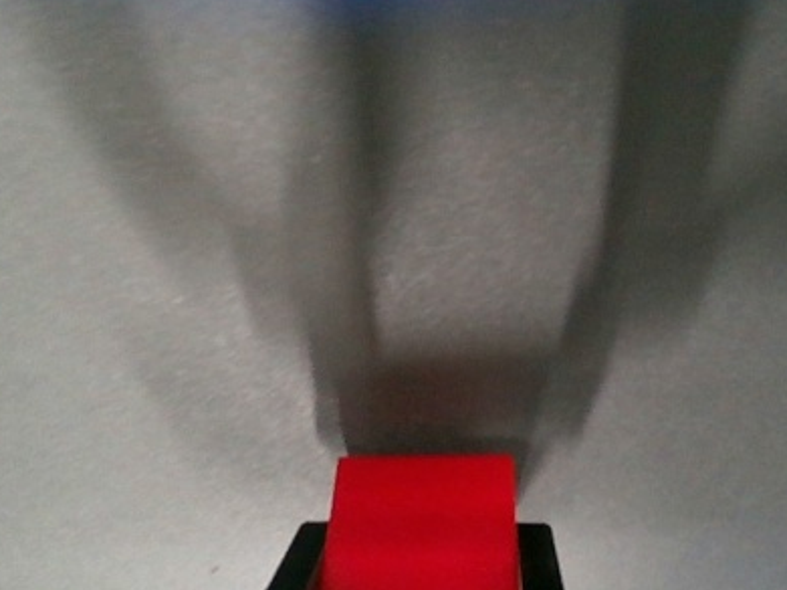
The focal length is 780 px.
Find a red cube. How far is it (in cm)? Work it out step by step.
Pixel: (420, 584)
Edges: (321, 577), (519, 577)
Span in the image = 519 − 321 = 198 px
Actual span ≈ 3.4 cm
Distance = focal length × actual span / span in the image = 780 × 3.4 / 198 = 13.4 cm
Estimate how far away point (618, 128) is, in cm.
10.9
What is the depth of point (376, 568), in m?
0.135
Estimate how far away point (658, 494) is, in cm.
17.6
